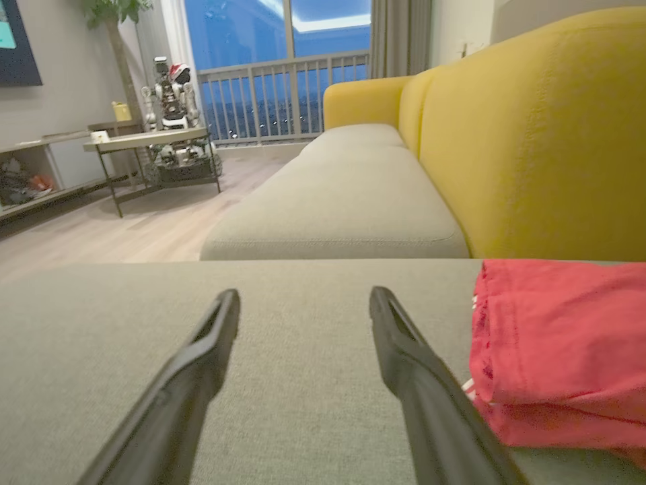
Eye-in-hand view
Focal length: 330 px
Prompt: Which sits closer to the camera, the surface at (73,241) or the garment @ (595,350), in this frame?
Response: the garment @ (595,350)

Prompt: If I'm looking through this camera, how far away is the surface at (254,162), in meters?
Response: around 3.150 m

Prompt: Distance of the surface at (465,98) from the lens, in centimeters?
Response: around 77.2 cm

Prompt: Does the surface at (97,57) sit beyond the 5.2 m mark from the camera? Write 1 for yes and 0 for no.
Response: 0

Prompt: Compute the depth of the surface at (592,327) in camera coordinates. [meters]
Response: around 0.217 m

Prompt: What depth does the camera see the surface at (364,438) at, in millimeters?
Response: around 223 mm

